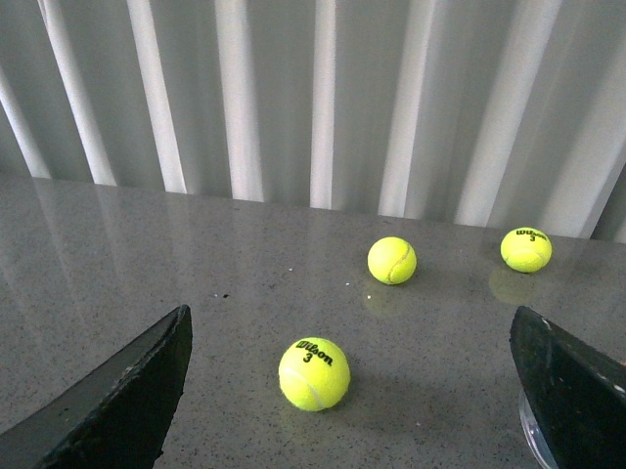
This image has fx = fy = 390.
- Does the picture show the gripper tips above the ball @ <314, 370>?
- Yes.
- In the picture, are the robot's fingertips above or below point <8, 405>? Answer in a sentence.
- The robot's fingertips appear above point <8, 405> in the picture.
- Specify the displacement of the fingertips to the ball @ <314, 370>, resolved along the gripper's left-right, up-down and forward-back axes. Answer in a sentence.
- My fingers reach the ball @ <314, 370> once I move 0.007 meters left, 0.210 meters down and 0.170 meters forward.
